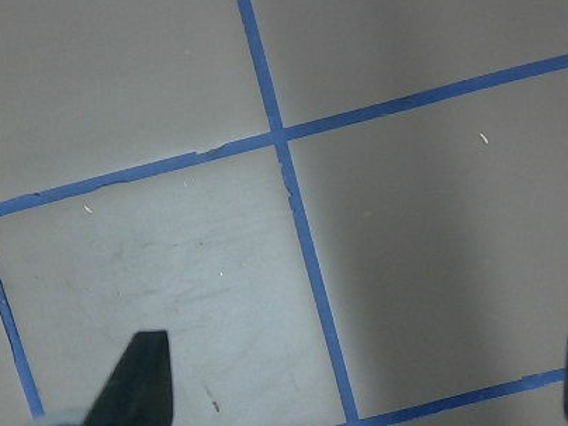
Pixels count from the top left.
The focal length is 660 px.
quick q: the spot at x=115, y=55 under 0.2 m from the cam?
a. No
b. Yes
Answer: a
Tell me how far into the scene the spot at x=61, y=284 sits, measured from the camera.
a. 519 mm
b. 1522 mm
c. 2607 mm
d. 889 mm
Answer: a
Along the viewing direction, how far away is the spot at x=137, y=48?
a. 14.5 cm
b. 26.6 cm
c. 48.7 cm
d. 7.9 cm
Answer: c
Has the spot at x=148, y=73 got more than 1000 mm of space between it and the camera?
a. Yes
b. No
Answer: b
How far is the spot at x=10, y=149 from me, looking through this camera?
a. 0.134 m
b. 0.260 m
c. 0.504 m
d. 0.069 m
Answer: c
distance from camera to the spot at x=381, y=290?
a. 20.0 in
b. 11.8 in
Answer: a
